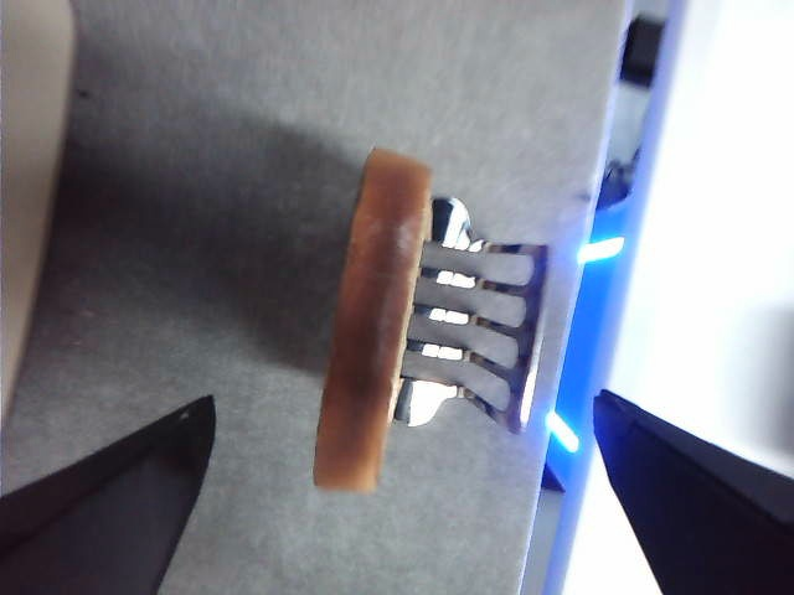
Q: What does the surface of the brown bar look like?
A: It looks smooth, with a soft shine and uneven lighter and darker patches of brown.
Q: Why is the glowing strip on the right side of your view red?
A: The glowing strip on the right is blue, not red.
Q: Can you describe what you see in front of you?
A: A brown bar with a shiny, slotted metal piece attached lies on a dull grey surface, between two dark gripper fingers. To the right there is a strip of bright blue light beside a white area, and a pale object runs along the left edge.
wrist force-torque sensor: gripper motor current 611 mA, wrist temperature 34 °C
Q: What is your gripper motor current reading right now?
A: 611 mA
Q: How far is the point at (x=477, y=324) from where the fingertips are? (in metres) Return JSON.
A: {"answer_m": 0.172}
